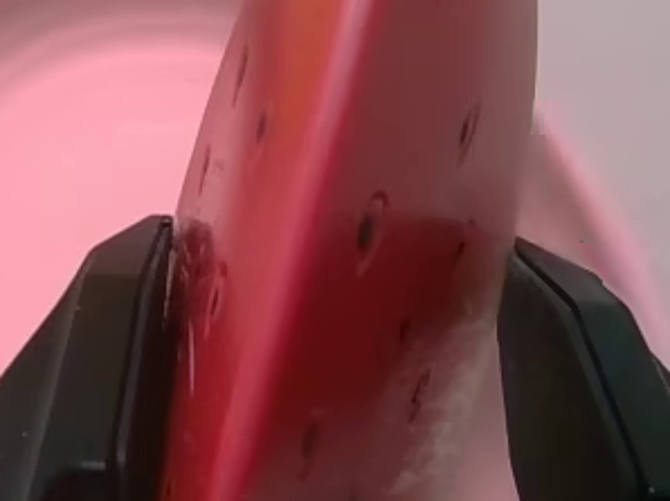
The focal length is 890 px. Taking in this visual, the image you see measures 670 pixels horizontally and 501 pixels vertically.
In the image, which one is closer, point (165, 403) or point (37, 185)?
point (165, 403)

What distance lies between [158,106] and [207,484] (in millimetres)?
94

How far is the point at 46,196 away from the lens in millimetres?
168

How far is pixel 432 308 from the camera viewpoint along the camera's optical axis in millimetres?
101

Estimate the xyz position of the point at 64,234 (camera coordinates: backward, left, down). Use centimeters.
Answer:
(-16.8, 5.3, -0.3)

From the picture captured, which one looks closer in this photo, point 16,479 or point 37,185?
point 16,479

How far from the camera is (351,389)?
9.0 cm

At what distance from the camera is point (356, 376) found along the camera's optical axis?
89mm

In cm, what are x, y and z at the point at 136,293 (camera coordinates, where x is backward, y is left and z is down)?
(-9.7, 2.2, 0.5)

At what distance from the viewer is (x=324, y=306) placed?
79 mm

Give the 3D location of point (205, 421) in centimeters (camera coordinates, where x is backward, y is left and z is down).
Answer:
(-8.2, 1.2, 1.6)

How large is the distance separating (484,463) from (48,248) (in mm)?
90

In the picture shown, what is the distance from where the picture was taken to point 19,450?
81mm

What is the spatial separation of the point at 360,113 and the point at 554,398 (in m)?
0.047

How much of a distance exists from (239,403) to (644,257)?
8.9 cm

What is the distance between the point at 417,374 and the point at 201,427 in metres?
0.030

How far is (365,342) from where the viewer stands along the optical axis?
0.089m

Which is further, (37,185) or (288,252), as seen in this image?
(37,185)

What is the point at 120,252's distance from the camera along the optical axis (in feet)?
0.341

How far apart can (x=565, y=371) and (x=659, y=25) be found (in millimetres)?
66

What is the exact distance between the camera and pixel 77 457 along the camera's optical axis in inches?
3.08
